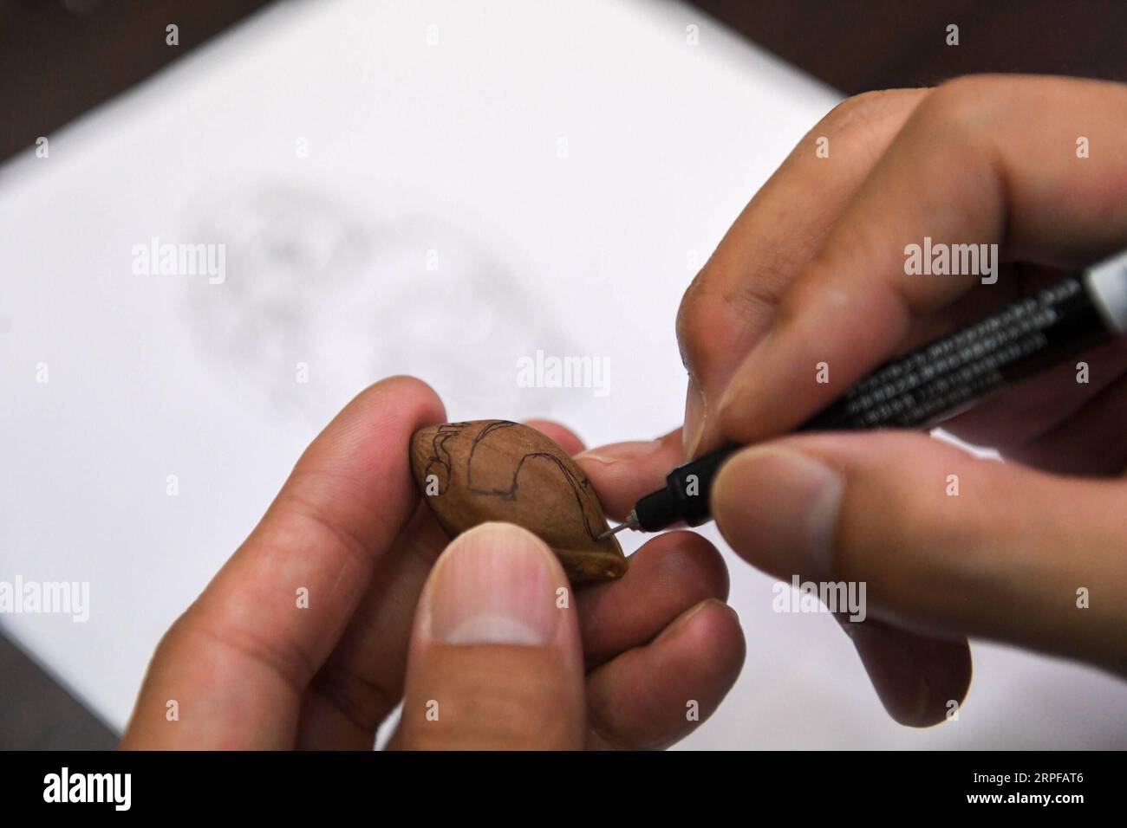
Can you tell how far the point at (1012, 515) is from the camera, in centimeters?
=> about 11.8 cm
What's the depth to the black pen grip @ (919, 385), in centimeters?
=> about 13.4 cm
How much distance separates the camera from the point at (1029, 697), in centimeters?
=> about 20.0 cm
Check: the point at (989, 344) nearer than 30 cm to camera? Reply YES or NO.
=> YES
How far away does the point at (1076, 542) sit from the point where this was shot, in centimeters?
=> about 11.7 cm
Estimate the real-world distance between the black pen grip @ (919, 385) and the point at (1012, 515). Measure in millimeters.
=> about 22 mm
